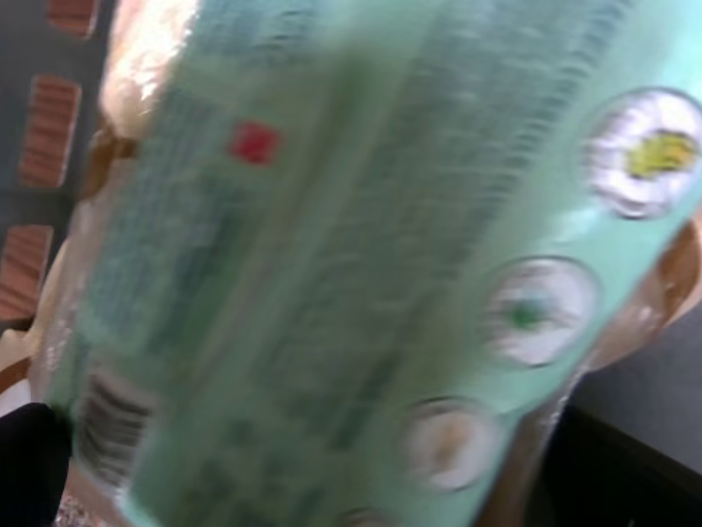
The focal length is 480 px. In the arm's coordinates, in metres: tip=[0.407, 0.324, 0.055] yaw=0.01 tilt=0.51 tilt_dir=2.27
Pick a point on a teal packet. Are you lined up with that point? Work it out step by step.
Teal packet: at (429, 166)
Where the gripper would land: (284, 432)
Gap right in the image: about 0.028 m
Gap up in the image: about 0.050 m
Image right, in the arm's axes = (cos(yaw), sin(yaw)) = (cos(0.01), sin(0.01)) = (1.000, 0.010)
Image up, in the arm's axes = (-sin(yaw), cos(yaw)) = (-0.010, 1.000)
Move = gap right * image right + gap up * image up = 0.028 * (1.000, 0.010) + 0.050 * (-0.010, 1.000) = (0.028, 0.050) m
New position = tip + move = (0.407, 0.324) + (0.028, 0.050) = (0.435, 0.374) m
Distance to move = sqrt(0.028^2 + 0.050^2) = 0.057 m
Lined up (within 0.02 m)? 0.057 >= 0.02, so no
